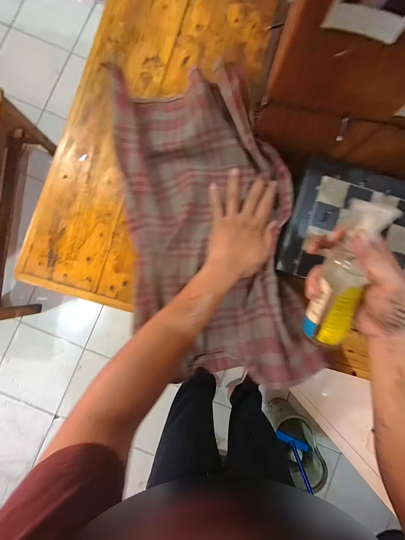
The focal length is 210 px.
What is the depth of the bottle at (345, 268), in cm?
24.7
